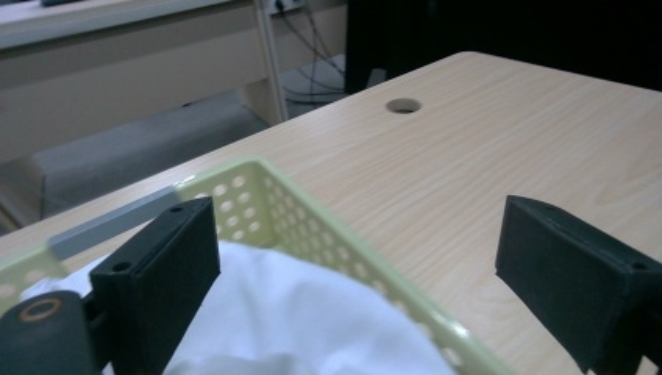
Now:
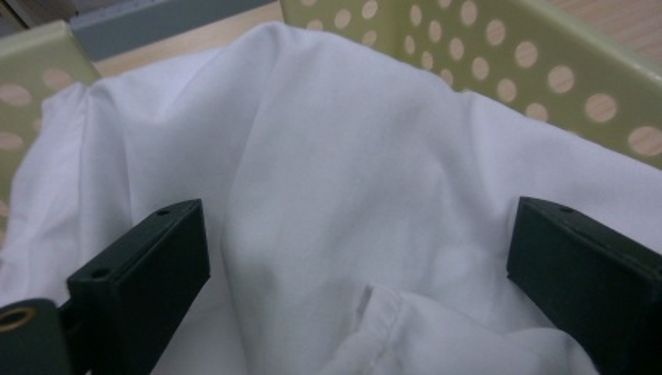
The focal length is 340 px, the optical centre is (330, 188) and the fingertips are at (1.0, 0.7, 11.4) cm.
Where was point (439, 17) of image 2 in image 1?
[291, 213]
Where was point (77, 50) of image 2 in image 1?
[51, 256]
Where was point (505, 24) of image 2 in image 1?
[314, 222]
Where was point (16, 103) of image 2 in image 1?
[4, 296]
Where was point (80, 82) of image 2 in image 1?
[48, 276]
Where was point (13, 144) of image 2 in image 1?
out of view
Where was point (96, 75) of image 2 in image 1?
[60, 270]
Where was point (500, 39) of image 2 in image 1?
[316, 228]
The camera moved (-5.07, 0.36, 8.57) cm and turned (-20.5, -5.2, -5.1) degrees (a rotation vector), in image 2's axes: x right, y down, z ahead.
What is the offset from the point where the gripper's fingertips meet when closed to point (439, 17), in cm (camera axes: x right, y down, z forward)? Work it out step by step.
In image 1: (291, 213)
Lens distortion: small
Corrected for the turn = (291, 213) rotated by (20.5, 5.2, 5.1) degrees = (325, 87)
Parallax in x = 325 − 439 = -114 px
Pixels from centre = 325 − 330 = -5 px
Depth = (focal length × move right − pixels from centre × move ahead) ÷ parallax = (340 × (-5.07) − (-5) × 8.57) ÷ (-114) = (-1723.8 − (-42.85)) ÷ (-114) = -1680.95 ÷ (-114) = 14.7 cm
Right of the camera = (x − centre x) × depth ÷ focal length = (439 − 330) × 14.7 ÷ 340 = 4.7 cm
Down from the camera = (y − centre y) × depth ÷ focal length = (17 − 188) × 14.7 ÷ 340 = -7.4 cm
From the fingertips = (right, down, depth) − fingertips = (4.7, -7.4, 14.7) − (1.0, 0.7, 11.4) = (3.7, -8.1, 3.3) cm
Would closing now pinch that exact spot? no
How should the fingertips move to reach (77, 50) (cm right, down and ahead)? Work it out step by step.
In image 1: (51, 256)
Lens distortion: small
Corrected for the turn = (51, 256) rotated by (20.5, 5.2, 5.1) degrees = (98, 110)
Parallax in y = 110 − 50 = 60 px
Pixels from centre = 110 − 188 = -78 px
Depth = (focal length × move down − pixels from centre × move ahead) ÷ parallax = (340 × 0.36 − (-78) × 8.57) ÷ 60 = (122.4 − (-668.46)) ÷ 60 = 790.86 ÷ 60 = 13.2 cm
Right of the camera ≈ -10.0 cm
Down from the camera ≈ -5.4 cm
From the fingertips = (right, down, depth) − fingertips = (-10.0, -5.4, 13.2) − (1.0, 0.7, 11.4) = (-11.0, -6.1, 1.8) cm
Would closing now pinch that exact spot? no
